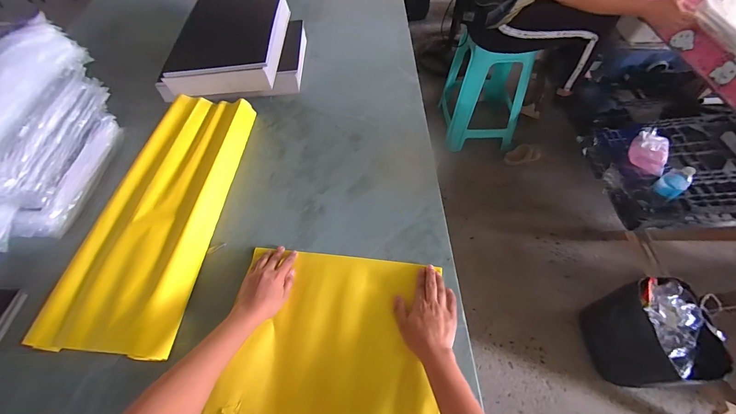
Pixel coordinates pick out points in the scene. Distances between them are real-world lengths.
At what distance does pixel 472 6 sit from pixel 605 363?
4.804 ft

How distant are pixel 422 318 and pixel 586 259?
1.37 m

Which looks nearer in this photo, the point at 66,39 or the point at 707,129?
the point at 66,39

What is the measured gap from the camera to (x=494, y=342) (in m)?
1.32

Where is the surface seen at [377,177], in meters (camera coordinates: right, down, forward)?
(0.022, -0.067, 0.703)

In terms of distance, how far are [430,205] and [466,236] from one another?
3.306ft

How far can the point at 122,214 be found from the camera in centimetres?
65.3

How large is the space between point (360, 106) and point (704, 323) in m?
1.25

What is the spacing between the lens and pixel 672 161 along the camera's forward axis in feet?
4.66

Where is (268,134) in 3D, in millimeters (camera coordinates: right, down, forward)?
(-258, -189, 815)

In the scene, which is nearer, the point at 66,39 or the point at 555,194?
the point at 66,39

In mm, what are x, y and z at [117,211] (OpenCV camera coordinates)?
(-530, 10, 662)

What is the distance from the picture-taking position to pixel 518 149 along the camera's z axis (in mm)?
1793

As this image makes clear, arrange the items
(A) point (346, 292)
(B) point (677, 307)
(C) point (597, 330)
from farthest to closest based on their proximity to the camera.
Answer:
1. (C) point (597, 330)
2. (B) point (677, 307)
3. (A) point (346, 292)

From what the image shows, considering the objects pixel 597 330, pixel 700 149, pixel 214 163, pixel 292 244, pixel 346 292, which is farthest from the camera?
pixel 700 149

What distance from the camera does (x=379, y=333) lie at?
20.47 inches

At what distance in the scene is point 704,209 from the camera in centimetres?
128.8

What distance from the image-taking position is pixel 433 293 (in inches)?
20.77

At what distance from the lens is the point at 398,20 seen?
1056 millimetres

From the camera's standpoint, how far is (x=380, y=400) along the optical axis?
471mm

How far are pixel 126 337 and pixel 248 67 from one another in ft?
2.02

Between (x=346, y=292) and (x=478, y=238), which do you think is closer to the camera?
(x=346, y=292)

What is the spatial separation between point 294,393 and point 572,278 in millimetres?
1526
